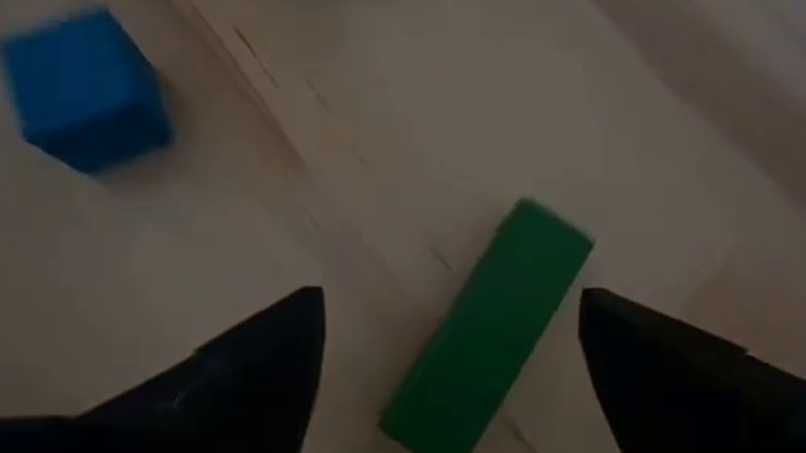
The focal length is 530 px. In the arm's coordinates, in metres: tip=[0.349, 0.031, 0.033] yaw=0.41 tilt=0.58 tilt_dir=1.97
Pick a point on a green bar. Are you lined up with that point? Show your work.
Green bar: pixel (486, 334)
Where the gripper would land: (442, 312)
Gap right in the picture ~ 0.012 m
Gap up in the picture ~ -0.005 m
Picture right, in the arm's axes = (cos(yaw), sin(yaw)) = (cos(0.41), sin(0.41)) = (0.917, 0.399)
Picture up, in the arm's axes = (-sin(yaw), cos(yaw)) = (-0.399, 0.917)
Move = gap right * picture right + gap up * picture up = 0.012 * (0.917, 0.399) + (-0.005) * (-0.399, 0.917) = (0.013, 0.000) m
Target = tip + move = (0.349, 0.031) + (0.013, 0.000) = (0.362, 0.031) m
Distance to move = sqrt(0.013**2 + 0.000**2) = 0.013 m
Lined up (within 0.02 m)? 0.013 < 0.02, so yes
